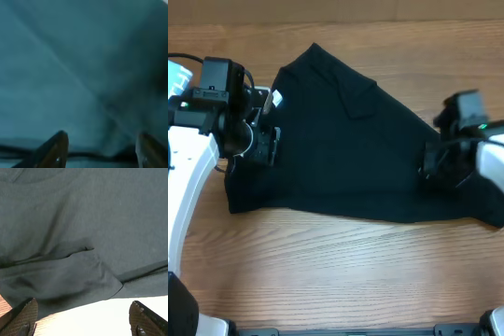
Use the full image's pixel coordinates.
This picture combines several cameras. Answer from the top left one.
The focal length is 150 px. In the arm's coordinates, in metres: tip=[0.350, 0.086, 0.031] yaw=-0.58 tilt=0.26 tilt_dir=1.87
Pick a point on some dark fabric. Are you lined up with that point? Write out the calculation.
Dark fabric: pixel (93, 70)
Where the gripper would land: (111, 111)
Error right in the picture ≈ -0.016 m
Error up in the picture ≈ 0.036 m
Picture right, in the arm's axes = (cos(yaw), sin(yaw)) = (cos(-0.58), sin(-0.58)) = (0.836, -0.548)
Picture up, in the arm's axes = (-sin(yaw), cos(yaw)) = (0.548, 0.836)
Move = error right × picture right + error up × picture up = -0.016 × (0.836, -0.548) + 0.036 × (0.548, 0.836) = (0.006, 0.039) m
New position = tip + move = (0.350, 0.086) + (0.006, 0.039) = (0.356, 0.125) m
Distance to move = √(0.006² + 0.039²) = 0.039 m
Lined up (within 0.02 m)? 0.039 ≥ 0.02, so no
